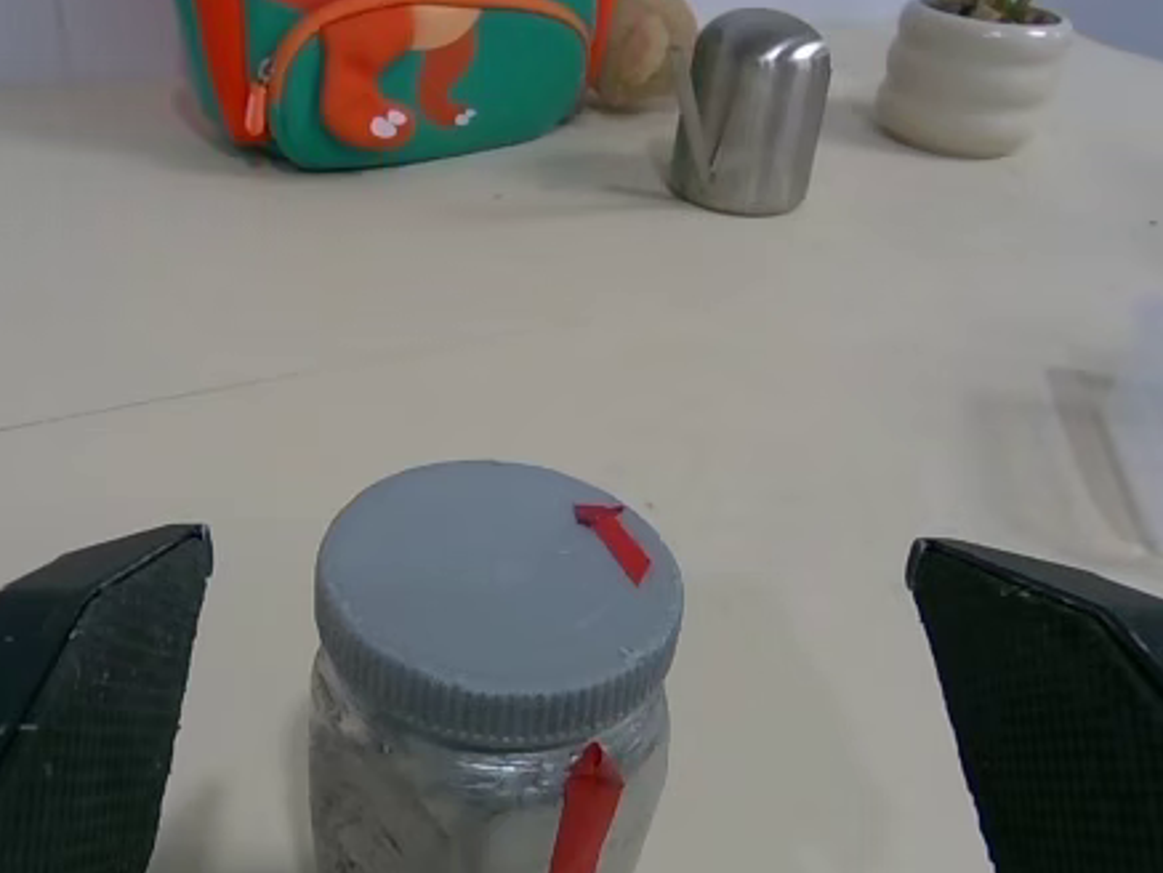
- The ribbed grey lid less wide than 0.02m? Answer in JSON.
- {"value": false}
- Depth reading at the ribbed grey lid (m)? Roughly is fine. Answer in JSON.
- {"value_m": 0.12}
